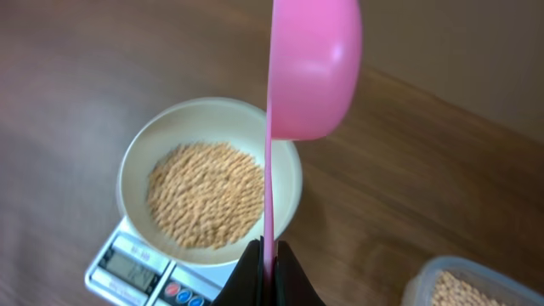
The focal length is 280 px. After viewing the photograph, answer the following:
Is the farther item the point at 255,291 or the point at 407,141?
the point at 407,141

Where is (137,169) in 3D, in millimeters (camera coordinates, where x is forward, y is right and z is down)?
(275, -132, 17)

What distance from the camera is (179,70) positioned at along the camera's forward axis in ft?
1.439

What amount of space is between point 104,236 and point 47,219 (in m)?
0.071

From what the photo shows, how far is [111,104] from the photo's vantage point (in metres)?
0.397

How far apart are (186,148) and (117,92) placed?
0.178 metres

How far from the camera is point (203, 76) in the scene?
43.9cm

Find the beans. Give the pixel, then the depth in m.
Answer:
(204, 191), 0.299 m

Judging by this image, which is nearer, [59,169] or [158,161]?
[158,161]

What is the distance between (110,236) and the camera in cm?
32.1

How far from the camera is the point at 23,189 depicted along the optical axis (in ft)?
1.089

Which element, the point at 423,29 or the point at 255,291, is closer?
the point at 255,291

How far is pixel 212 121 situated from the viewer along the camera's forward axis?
12.46 inches

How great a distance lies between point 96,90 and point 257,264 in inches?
17.05

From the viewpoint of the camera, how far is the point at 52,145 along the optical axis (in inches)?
14.17

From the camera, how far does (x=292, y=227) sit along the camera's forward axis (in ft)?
1.154

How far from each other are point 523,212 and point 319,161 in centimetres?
31.1

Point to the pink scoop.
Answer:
[314,69]

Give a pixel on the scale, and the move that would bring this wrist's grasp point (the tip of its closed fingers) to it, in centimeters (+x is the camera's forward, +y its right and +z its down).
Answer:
(127, 268), offset (19.8, -15.1, 8.9)

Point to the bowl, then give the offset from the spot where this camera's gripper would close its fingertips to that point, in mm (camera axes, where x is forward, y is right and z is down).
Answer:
[134,157], offset (176, -132, -30)

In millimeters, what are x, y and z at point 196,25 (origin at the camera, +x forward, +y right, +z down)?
(487, -128, -225)
